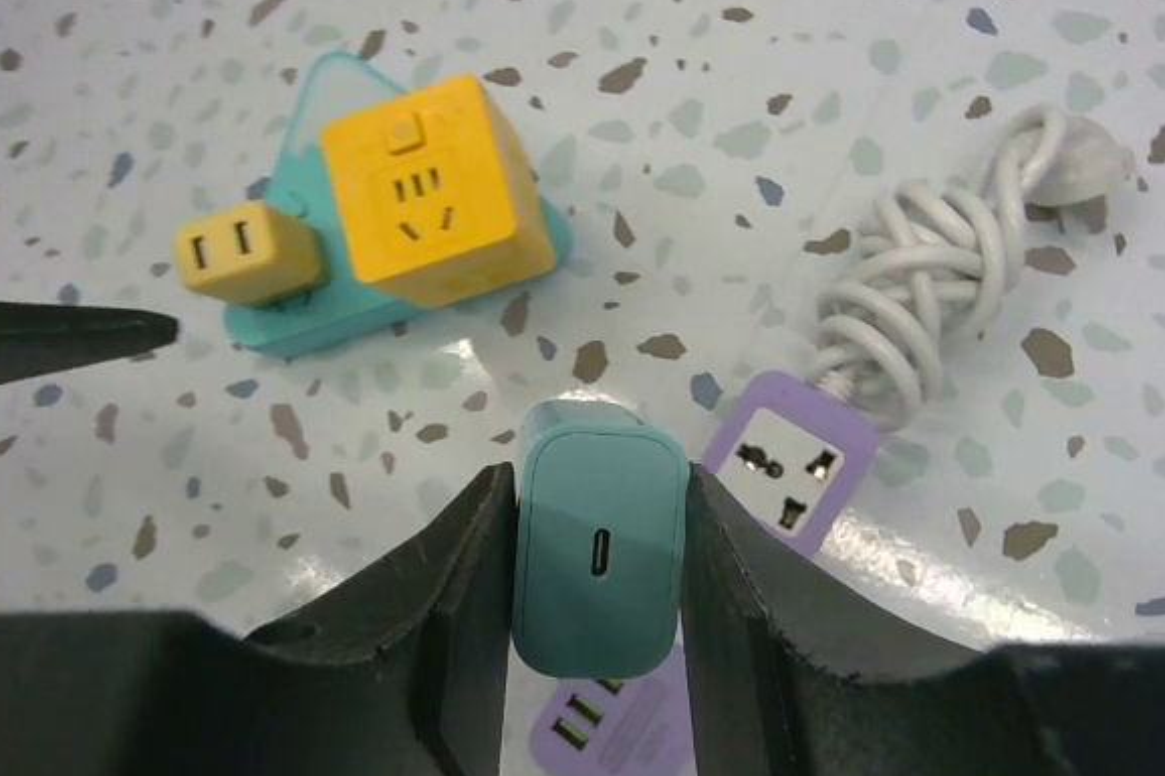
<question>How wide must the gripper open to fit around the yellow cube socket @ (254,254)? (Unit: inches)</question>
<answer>Roughly 2.0 inches</answer>
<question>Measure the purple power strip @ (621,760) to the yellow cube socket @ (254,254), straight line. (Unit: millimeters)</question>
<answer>Roughly 218 millimeters</answer>
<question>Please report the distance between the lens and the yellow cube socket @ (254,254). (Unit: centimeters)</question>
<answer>Roughly 28.7 centimeters</answer>
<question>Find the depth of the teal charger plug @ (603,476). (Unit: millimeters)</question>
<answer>Roughly 127 millimeters</answer>
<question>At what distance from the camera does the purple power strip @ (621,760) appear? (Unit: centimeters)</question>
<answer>Roughly 25.9 centimeters</answer>
